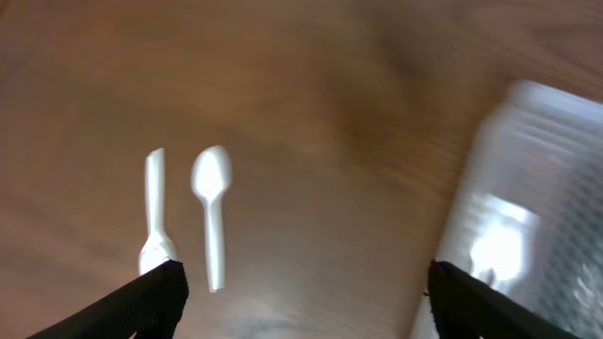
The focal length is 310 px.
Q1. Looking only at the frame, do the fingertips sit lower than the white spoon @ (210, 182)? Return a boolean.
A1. true

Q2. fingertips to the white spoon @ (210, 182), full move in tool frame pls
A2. left by 11.4 centimetres, down by 10.6 centimetres and forward by 25.8 centimetres

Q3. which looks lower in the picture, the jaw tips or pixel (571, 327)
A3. pixel (571, 327)

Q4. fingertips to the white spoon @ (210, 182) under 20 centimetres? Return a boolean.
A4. false

